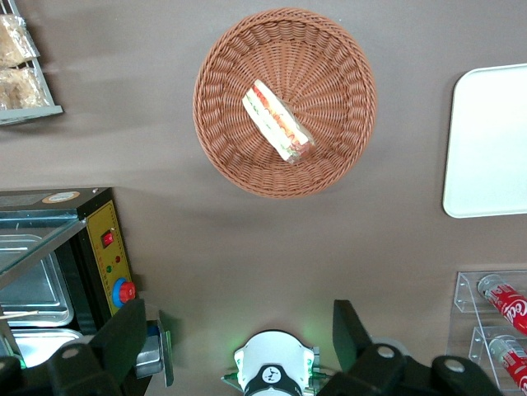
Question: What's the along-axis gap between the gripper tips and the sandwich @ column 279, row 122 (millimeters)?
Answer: 334 mm.

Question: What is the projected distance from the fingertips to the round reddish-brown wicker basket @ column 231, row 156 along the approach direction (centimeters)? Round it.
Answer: 43 cm.

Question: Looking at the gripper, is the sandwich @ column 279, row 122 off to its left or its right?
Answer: Right.

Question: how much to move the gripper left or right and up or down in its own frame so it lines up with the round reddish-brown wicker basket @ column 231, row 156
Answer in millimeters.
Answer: 46 mm left, then 65 mm up.

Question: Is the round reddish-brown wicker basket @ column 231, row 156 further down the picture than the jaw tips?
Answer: No.

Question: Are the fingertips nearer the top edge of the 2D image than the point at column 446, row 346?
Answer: Yes.

